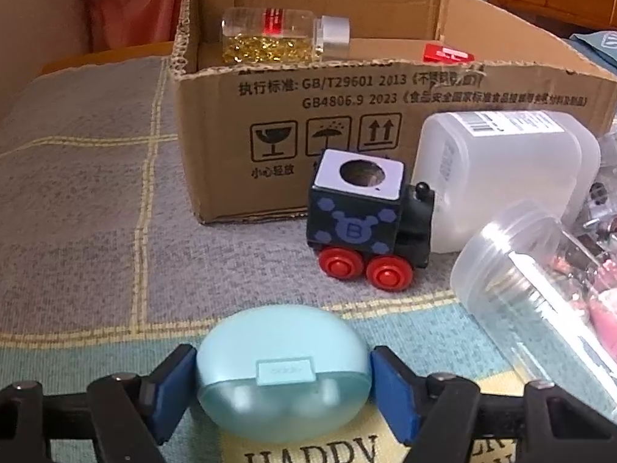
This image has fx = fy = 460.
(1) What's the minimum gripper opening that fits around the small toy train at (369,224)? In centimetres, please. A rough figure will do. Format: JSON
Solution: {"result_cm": 5}
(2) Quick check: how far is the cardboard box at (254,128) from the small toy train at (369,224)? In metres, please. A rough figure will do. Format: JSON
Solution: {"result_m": 0.06}
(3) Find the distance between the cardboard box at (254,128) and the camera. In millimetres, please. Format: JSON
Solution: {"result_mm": 183}
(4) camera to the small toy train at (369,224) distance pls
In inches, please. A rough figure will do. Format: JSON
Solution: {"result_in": 7}
